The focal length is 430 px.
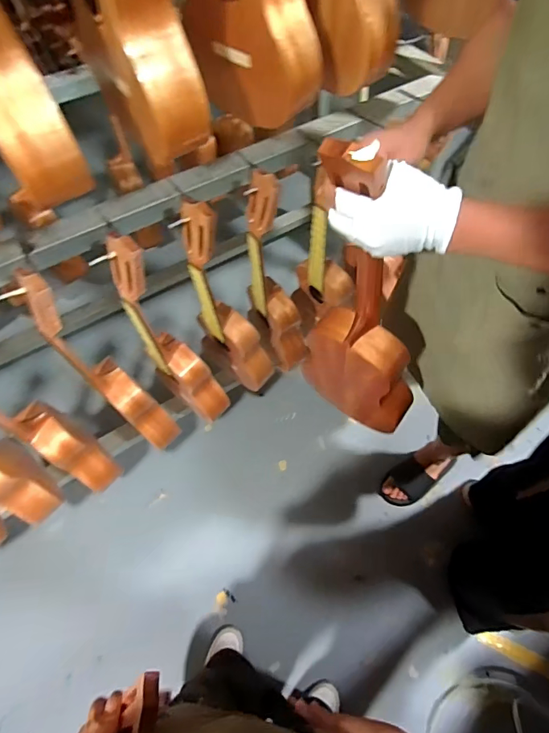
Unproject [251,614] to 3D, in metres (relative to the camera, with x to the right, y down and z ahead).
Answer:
(-0.058, 0.656, 1.171)

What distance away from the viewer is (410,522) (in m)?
1.210

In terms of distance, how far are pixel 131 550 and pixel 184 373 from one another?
0.653 m

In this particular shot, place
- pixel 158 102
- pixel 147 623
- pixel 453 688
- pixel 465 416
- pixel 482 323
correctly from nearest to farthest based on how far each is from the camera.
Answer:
pixel 158 102 < pixel 482 323 < pixel 465 416 < pixel 453 688 < pixel 147 623

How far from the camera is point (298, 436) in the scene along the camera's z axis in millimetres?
1383

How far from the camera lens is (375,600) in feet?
3.726

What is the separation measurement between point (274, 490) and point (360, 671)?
0.500 metres

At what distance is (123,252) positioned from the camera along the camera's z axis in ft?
2.263

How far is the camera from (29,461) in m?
0.980

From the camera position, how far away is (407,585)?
1.138 metres

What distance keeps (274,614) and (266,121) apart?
45.30 inches

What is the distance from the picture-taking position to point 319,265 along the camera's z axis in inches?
39.71

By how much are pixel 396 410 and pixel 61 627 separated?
112.1 centimetres

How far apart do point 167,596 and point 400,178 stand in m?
1.227

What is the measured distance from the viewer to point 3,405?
1.468 metres

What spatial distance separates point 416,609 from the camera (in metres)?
1.089

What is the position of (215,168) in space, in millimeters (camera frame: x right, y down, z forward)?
(-113, -386, 839)

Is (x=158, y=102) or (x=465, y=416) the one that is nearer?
(x=158, y=102)

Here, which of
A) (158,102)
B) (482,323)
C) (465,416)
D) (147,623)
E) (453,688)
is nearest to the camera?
(158,102)

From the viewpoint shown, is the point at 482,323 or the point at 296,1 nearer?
the point at 296,1

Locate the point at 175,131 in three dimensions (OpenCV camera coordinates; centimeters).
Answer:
(-11.6, -28.0, 51.5)

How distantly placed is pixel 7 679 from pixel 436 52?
6.960 feet

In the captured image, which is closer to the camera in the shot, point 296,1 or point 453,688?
point 296,1
